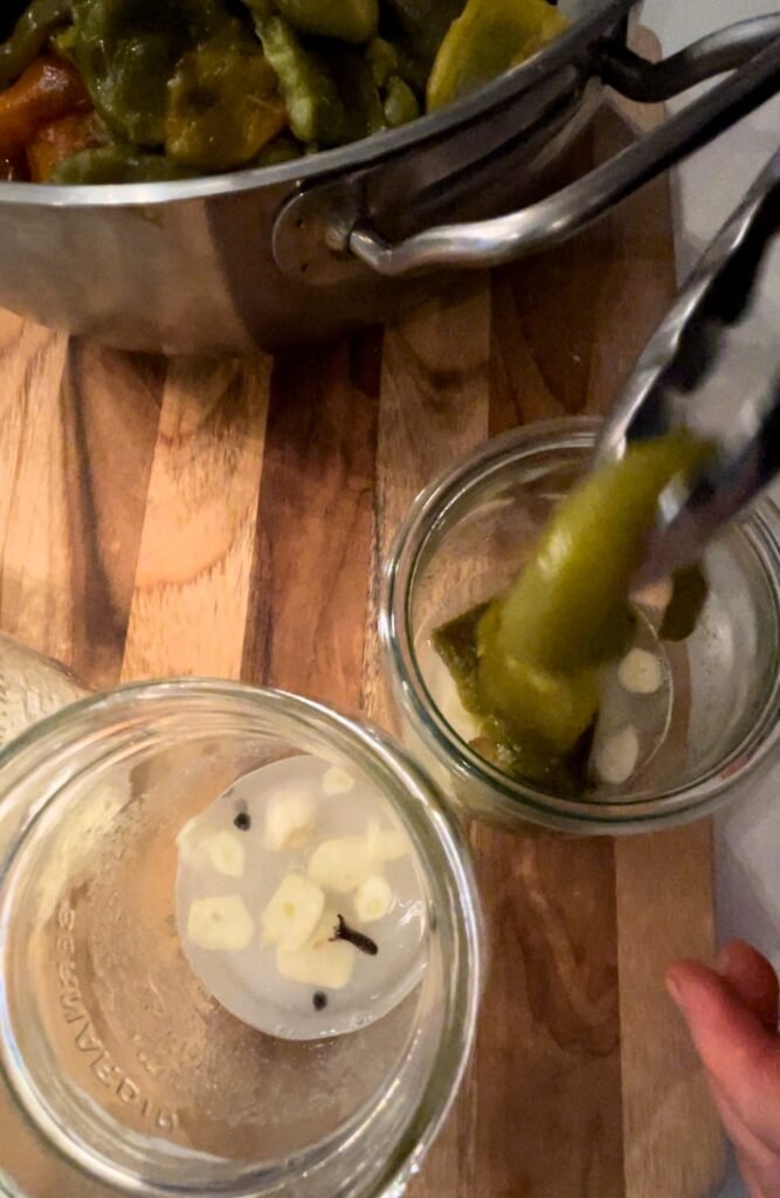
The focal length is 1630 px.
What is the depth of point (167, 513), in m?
0.513
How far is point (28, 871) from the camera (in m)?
0.408
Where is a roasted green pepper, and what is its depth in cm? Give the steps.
Pixel: (566, 608)
Opposite edges: (494, 736), (674, 434)
Size in pixels = √((674 − 494)² + (736 − 434)²) = 352 px
Physical size ≈ 8.7 cm
Depth = focal length × physical size ÷ size in pixels = 1630 × 8.7 ÷ 352 = 40.3 cm
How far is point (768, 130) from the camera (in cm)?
56.4
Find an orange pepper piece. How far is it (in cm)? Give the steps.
Pixel: (62, 143)
Opposite edges: (28, 164), (98, 117)
Size in pixels = √((98 − 28)² + (164 − 117)²) = 84 px
Physical size ≈ 2.6 cm
Depth = focal length × physical size ÷ size in pixels = 1630 × 2.6 ÷ 84 = 50.5 cm
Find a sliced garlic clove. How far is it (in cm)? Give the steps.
Pixel: (321, 957)
Opposite edges: (283, 977), (350, 944)
Size in pixels = √((350 − 283)² + (977 − 944)²) = 75 px
Physical size ≈ 1.9 cm
Depth = focal length × physical size ÷ size in pixels = 1630 × 1.9 ÷ 75 = 41.3 cm
